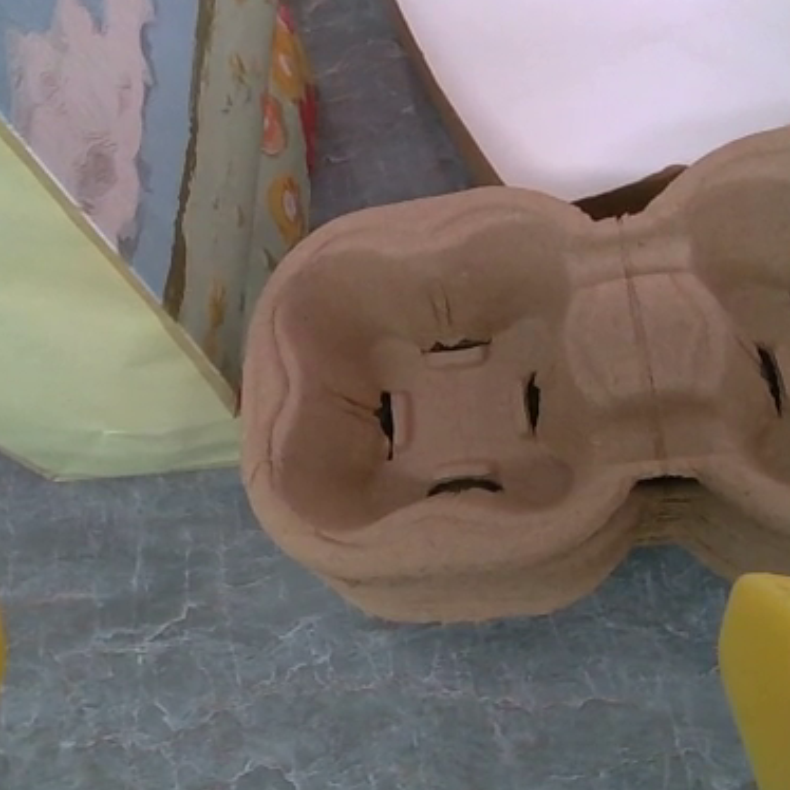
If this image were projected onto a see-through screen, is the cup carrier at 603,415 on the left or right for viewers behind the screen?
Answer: left
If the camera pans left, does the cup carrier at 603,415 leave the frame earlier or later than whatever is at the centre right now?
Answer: earlier
